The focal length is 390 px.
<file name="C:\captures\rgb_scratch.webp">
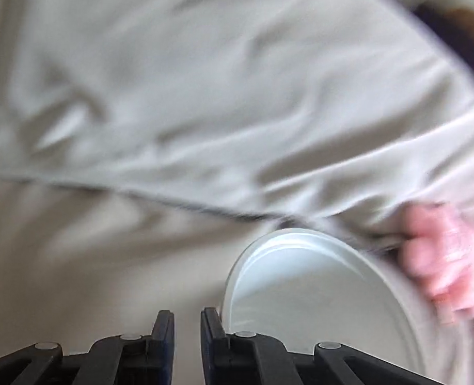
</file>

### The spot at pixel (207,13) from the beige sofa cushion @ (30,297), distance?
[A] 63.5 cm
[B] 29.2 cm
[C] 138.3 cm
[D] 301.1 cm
B

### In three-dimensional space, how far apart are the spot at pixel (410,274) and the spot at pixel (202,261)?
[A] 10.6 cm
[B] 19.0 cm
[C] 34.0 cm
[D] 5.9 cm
C

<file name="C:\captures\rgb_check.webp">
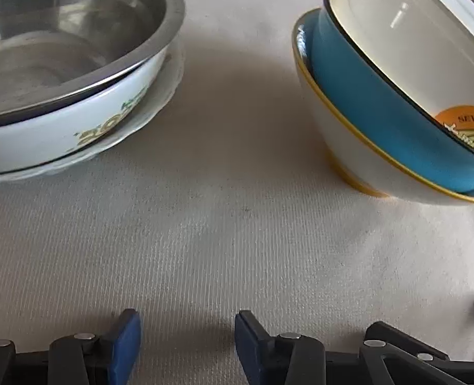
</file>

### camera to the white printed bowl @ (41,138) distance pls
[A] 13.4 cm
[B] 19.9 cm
A

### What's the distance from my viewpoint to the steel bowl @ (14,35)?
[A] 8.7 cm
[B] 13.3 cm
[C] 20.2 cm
C

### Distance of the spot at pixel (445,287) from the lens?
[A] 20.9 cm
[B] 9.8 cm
A

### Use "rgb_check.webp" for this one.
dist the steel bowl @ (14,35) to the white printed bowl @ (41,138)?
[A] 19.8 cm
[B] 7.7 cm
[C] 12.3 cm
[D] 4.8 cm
C

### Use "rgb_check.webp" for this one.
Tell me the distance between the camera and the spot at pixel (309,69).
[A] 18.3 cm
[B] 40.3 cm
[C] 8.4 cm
A

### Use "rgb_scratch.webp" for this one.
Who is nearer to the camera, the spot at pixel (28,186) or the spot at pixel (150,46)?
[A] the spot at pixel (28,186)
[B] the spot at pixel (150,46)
A

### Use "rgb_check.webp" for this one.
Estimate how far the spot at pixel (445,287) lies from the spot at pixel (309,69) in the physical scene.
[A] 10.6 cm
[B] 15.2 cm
B

